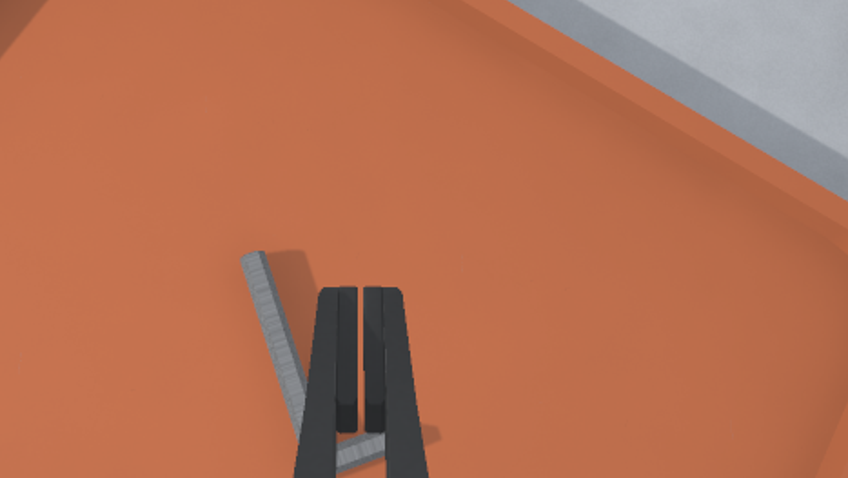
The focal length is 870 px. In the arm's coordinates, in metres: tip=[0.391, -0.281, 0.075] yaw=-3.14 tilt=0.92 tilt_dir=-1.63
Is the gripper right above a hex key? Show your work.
Hex key: at (291, 362)
Going straight down, the gripper lands at: (322, 364)
Error right in the picture ≈ -0.007 m
Error up in the picture ≈ 0.000 m
Picture right, in the arm's axes = (cos(yaw), sin(yaw)) = (cos(-3.14), sin(-3.14)) = (-1.000, -0.002)
Picture up, in the arm's axes = (-sin(yaw), cos(yaw)) = (0.002, -1.000)
Move = error right · picture right + error up · picture up = -0.007 · (-1.000, -0.002) + 0.000 · (0.002, -1.000) = (0.007, 0.000) m
Target = tip + move = (0.391, -0.281) + (0.007, 0.000) = (0.398, -0.281) m
Distance to move = √(0.007² + 0.000²) = 0.007 m
Lined up (within 0.02 m)? 0.007 < 0.02, so yes
